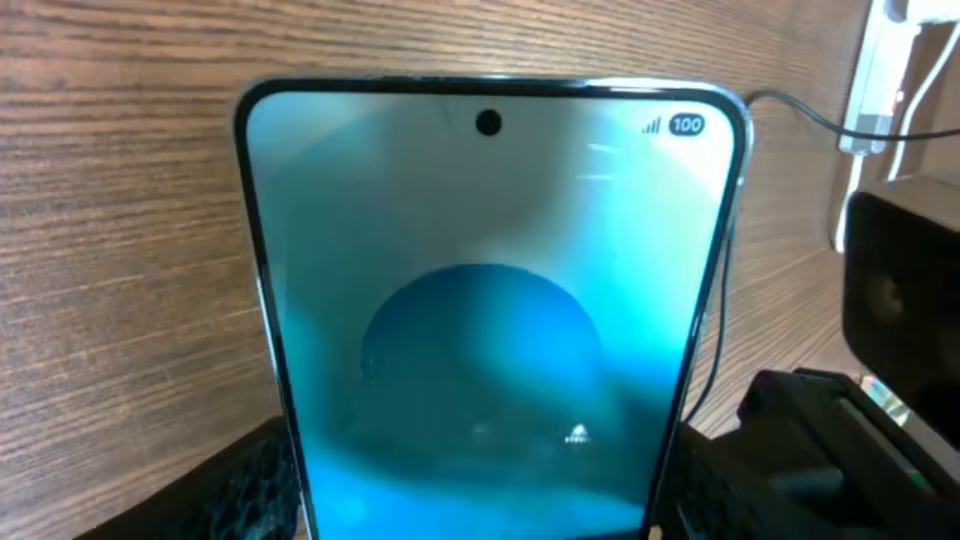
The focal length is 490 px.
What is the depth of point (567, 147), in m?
0.067
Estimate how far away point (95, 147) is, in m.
0.102
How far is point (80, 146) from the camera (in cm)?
10.0
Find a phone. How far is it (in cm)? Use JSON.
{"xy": [488, 215], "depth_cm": 7.0}
